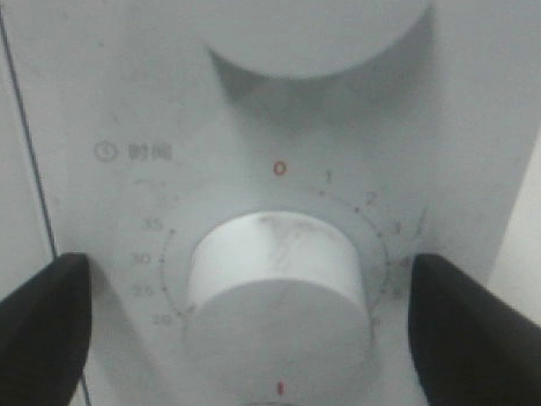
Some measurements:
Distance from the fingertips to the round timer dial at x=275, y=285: 18 mm.
